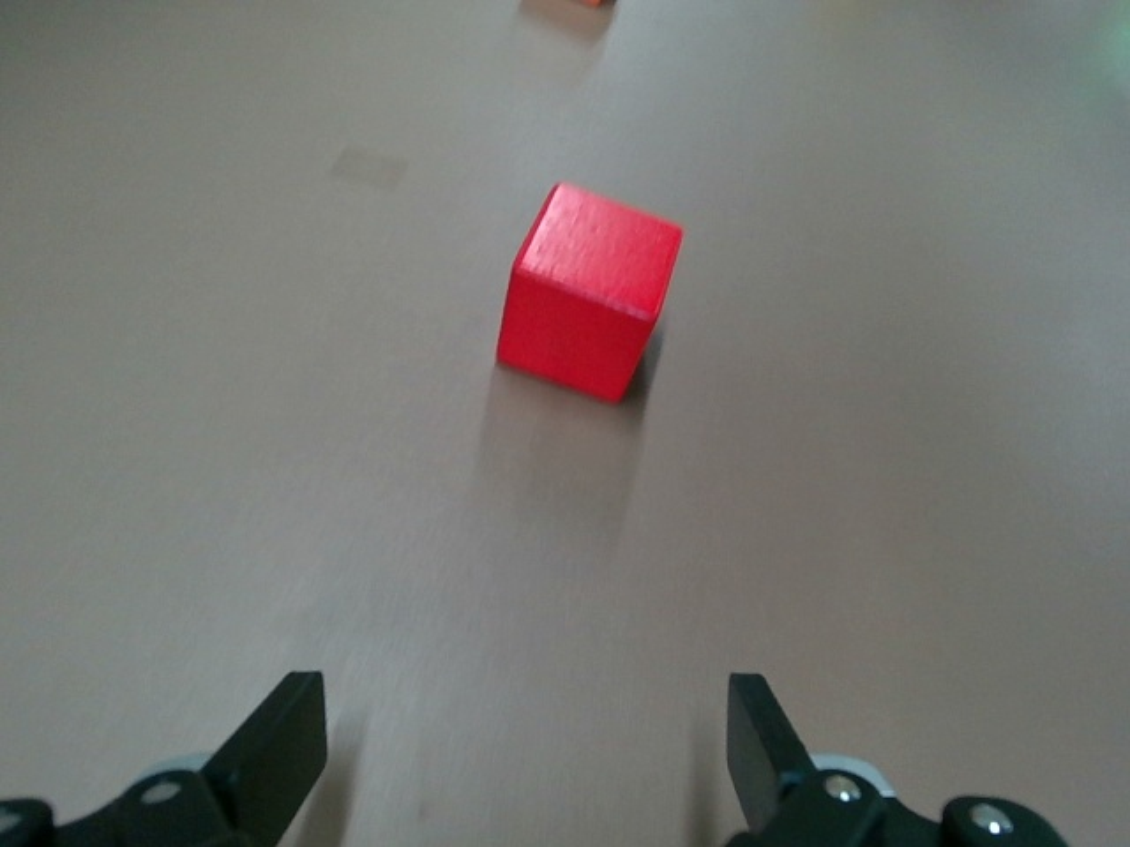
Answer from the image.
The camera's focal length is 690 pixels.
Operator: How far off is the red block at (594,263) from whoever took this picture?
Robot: ~225mm.
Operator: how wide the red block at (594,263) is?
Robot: ~49mm.
